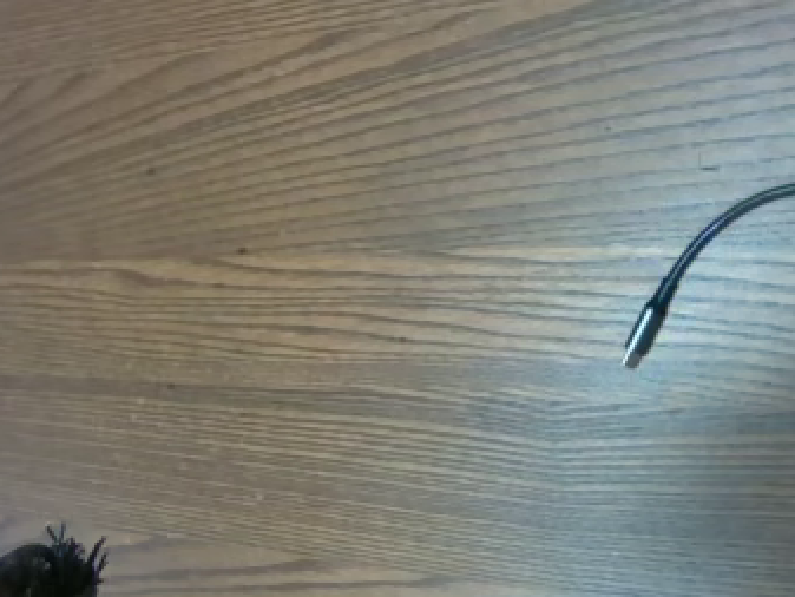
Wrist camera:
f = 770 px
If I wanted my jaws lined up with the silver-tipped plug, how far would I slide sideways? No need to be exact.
8 cm right
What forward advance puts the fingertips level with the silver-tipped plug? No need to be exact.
24 cm
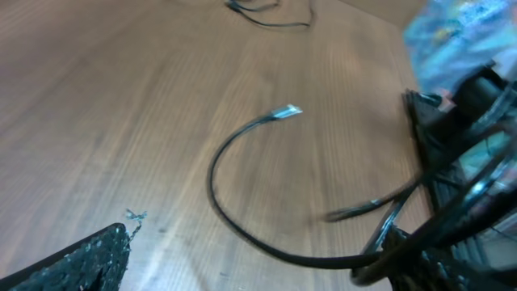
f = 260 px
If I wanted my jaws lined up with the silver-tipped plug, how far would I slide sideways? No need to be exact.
5 cm right
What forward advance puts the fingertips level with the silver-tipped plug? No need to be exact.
36 cm
